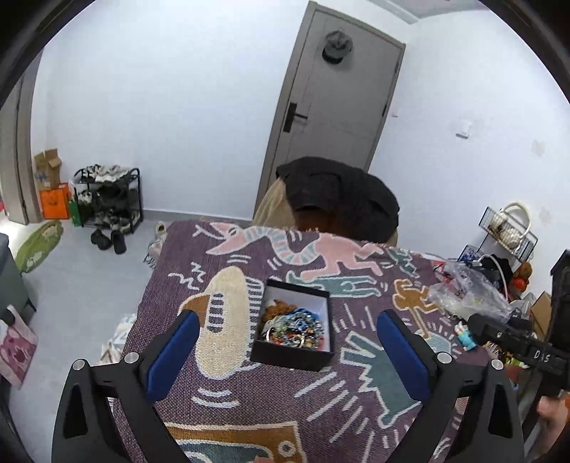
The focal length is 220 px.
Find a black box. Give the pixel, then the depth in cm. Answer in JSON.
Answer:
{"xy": [285, 354], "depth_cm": 25.4}

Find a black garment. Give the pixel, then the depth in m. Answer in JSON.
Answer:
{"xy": [338, 199], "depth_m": 0.730}

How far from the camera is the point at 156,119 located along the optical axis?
3.986ft

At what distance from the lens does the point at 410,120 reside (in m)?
1.196

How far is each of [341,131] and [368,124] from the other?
256mm

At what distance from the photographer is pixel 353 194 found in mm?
740

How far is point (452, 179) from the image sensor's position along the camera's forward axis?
2.971 feet

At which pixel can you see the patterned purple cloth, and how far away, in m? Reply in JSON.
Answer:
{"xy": [249, 392], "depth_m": 0.234}

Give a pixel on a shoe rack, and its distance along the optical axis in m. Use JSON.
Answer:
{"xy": [107, 199], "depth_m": 1.266}

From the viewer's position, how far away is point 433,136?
100.8cm

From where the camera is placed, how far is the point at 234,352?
0.276 m

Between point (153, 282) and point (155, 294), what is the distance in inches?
1.16

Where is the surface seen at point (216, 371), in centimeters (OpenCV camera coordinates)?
(-9.3, 16.2, 24.5)

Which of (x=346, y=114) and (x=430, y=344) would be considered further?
(x=346, y=114)

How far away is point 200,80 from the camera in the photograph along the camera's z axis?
112.6cm

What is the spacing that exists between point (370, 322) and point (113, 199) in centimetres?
183.8

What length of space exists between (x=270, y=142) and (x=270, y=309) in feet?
4.837

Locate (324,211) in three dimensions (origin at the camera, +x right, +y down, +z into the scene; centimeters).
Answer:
(12.8, -12.6, 74.2)

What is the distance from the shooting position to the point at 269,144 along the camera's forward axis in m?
1.518

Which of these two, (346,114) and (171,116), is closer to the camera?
(171,116)

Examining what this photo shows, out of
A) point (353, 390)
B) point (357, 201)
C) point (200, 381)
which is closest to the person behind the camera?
point (200, 381)
